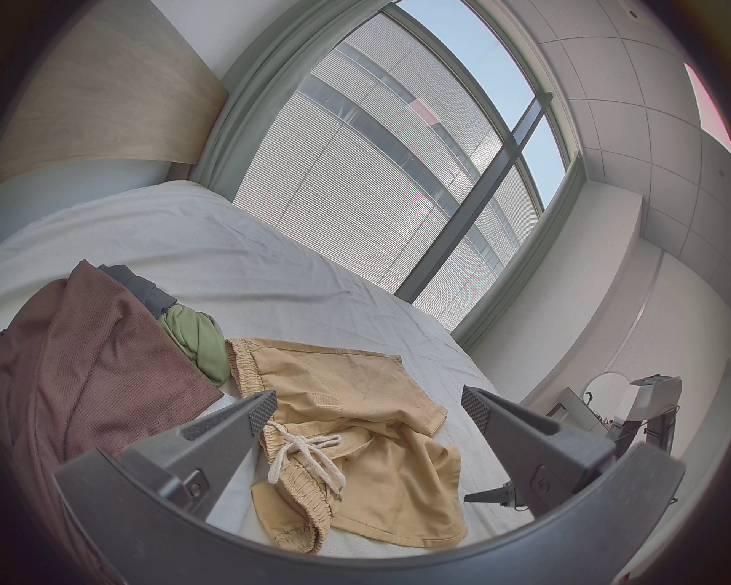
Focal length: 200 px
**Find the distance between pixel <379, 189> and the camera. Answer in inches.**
45.8 in.

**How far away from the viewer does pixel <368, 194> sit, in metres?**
1.157 m.

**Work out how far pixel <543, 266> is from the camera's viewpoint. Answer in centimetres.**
166.9 cm.

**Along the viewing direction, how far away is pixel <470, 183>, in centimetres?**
134.5 cm.

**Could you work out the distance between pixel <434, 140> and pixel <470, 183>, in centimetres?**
47.8 cm.

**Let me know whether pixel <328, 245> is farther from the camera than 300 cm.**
No.

